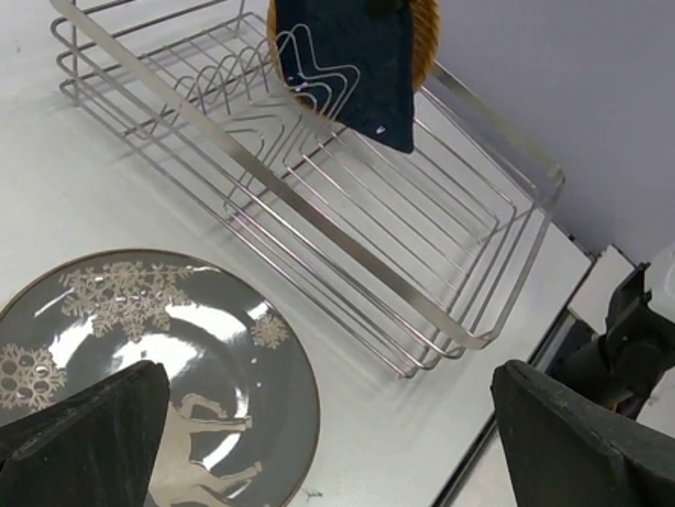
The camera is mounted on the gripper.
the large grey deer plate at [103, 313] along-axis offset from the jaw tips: 15.9 centimeters.
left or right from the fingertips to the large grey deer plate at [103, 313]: Left.
